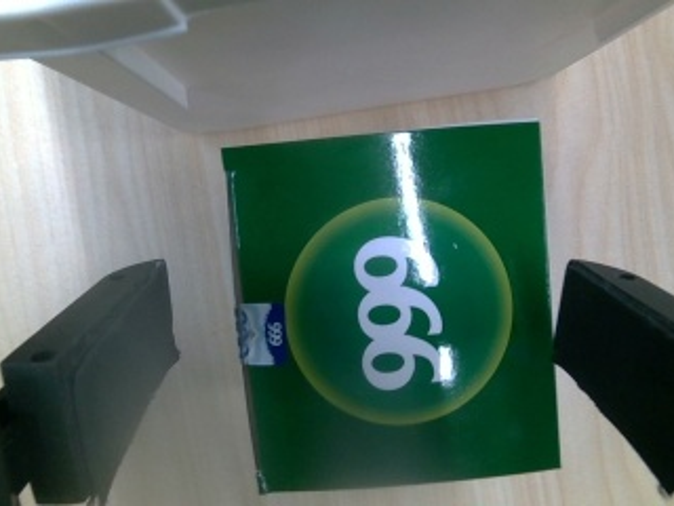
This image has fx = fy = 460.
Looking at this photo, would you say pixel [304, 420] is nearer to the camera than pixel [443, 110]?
yes
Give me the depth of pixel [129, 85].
10.3 cm
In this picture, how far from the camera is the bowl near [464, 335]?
I don't see a bowl.
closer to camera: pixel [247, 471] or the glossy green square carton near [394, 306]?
the glossy green square carton near [394, 306]
